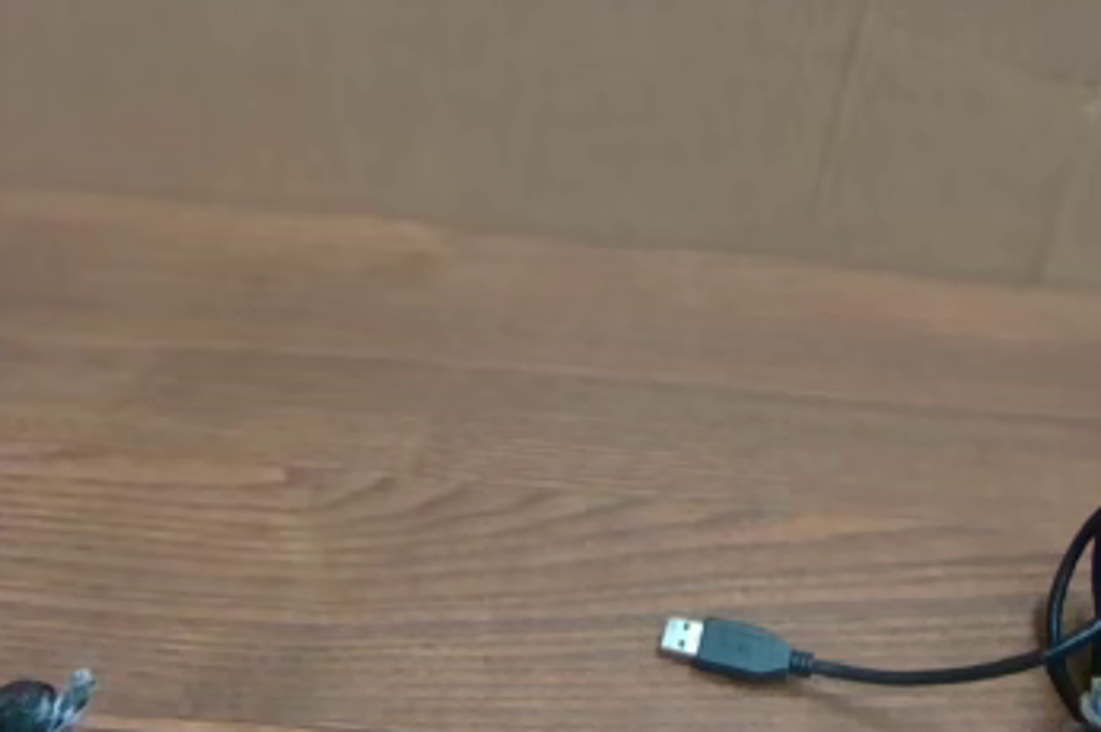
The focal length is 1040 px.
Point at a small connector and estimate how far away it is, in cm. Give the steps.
Position in the image: (723, 647)
Edges: (663, 630), (811, 670)
Size in pixels = √((811 - 663)² + (670 - 630)²) = 153 px
Actual size ≈ 4.8 cm
Distance = focal length × actual size / size in pixels = 1040 × 4.8 / 153 = 32.6 cm
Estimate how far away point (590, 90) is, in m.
0.580
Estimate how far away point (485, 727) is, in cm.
30.3
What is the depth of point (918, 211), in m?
0.618
